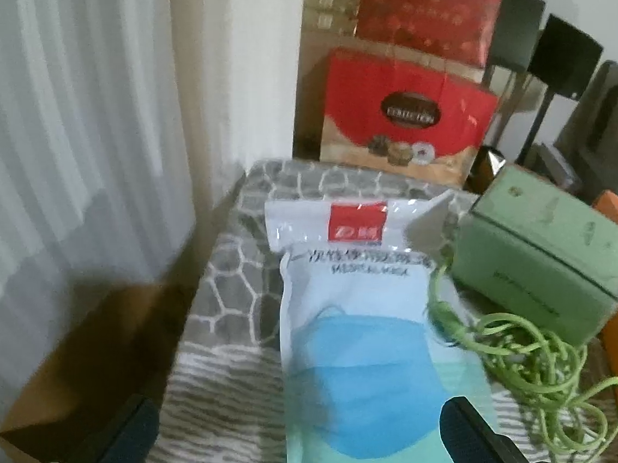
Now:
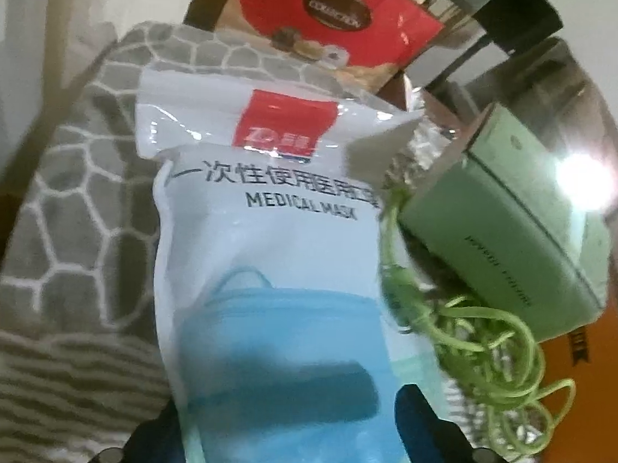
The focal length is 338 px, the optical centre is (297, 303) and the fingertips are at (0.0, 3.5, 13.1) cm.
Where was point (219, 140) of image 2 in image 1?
[319, 237]
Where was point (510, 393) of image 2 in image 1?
[545, 389]
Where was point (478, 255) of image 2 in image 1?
[507, 285]
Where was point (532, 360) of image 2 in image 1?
[567, 360]
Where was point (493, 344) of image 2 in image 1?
[524, 349]
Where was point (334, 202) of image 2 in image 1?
[392, 266]
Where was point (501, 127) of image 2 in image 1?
[502, 183]
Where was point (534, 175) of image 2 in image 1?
[531, 213]
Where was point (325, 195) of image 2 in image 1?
[386, 263]
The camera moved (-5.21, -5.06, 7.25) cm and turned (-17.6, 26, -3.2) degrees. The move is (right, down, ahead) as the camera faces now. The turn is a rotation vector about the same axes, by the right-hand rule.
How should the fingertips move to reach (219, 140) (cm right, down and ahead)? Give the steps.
Same point in image 1: (319, 237)
Lens distortion: too large to triangulate
Depth ≈ 13.8 cm
Right of the camera ≈ -3.6 cm
Down from the camera ≈ -7.4 cm
From the fingertips = (right, down, depth) - fingertips = (-3.6, -7.4, 13.8) - (0.0, 3.5, 13.1) = (-3.6, -10.9, 0.7) cm
If I closed now, would that point be between the fingertips? no
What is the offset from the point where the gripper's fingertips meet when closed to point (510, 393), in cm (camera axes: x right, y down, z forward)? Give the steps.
Same point in image 1: (545, 389)
Lens distortion: too large to triangulate
Depth ≈ 15.4 cm
Right of the camera ≈ 11.7 cm
Down from the camera ≈ 5.0 cm
From the fingertips = (right, down, depth) - fingertips = (11.7, 5.0, 15.4) - (0.0, 3.5, 13.1) = (11.7, 1.5, 2.3) cm
If I closed now, would that point be between the fingertips? no
